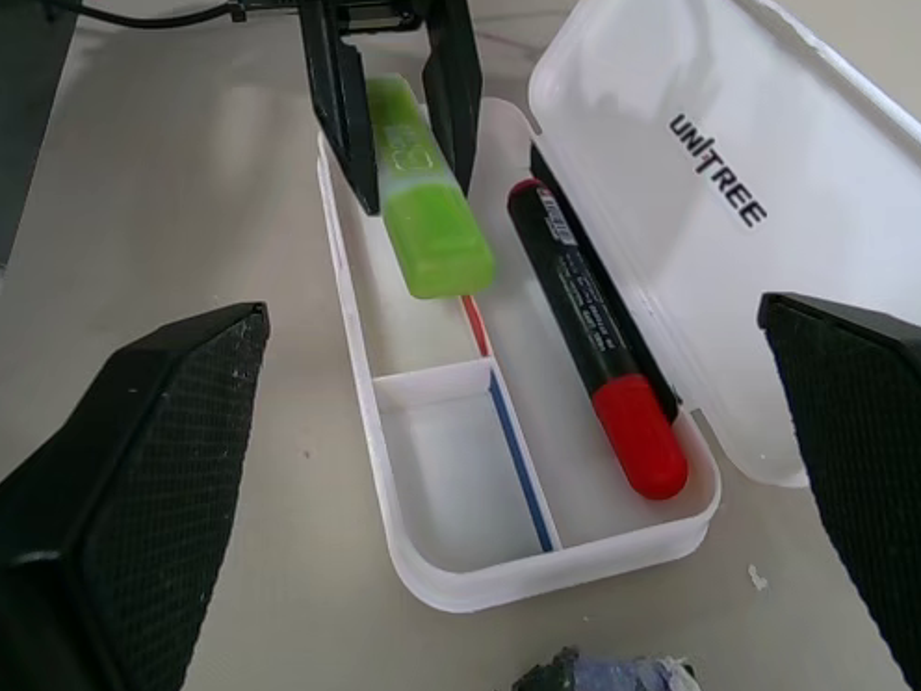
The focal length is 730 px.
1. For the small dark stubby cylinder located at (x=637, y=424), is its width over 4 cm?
No.
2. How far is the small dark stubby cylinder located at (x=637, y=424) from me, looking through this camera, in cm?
Looks like 19.5 cm.
